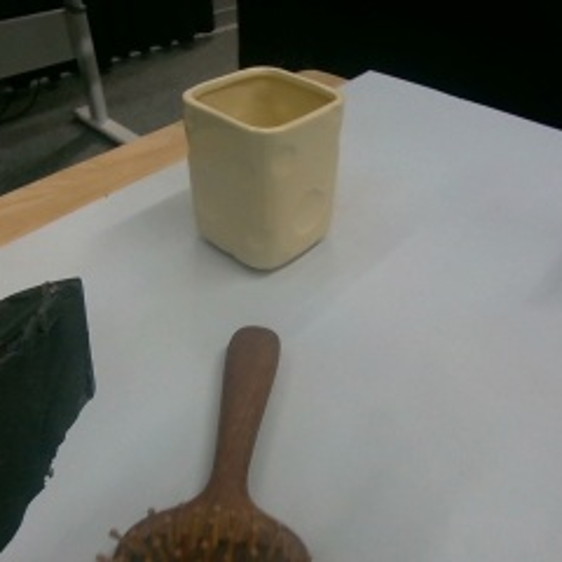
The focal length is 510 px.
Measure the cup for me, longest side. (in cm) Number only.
13.8
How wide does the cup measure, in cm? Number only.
9.7
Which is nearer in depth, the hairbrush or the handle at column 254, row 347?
hairbrush
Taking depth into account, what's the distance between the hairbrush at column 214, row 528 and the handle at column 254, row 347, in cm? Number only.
10.0
